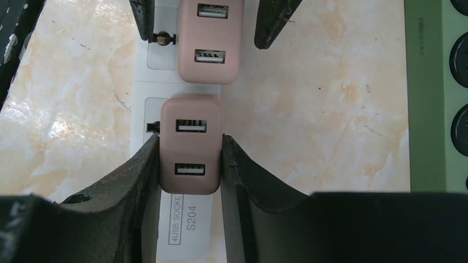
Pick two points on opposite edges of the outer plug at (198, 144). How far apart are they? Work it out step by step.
True size ≈ 2.5 cm
Endpoints: (160, 144), (221, 144)
Apparent size = 221 - 160 = 61 px
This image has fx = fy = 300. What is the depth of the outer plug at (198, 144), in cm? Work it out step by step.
Distance from the camera = focal length * true size / apparent size = 300 * 2.5 / 61 = 12.3 cm
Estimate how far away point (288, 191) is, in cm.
8.0
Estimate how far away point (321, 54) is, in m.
0.203
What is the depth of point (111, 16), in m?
0.187
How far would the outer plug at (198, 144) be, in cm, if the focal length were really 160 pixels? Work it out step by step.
Distance from the camera = focal length * true size / apparent size = 160 * 2.5 / 61 = 6.6 cm
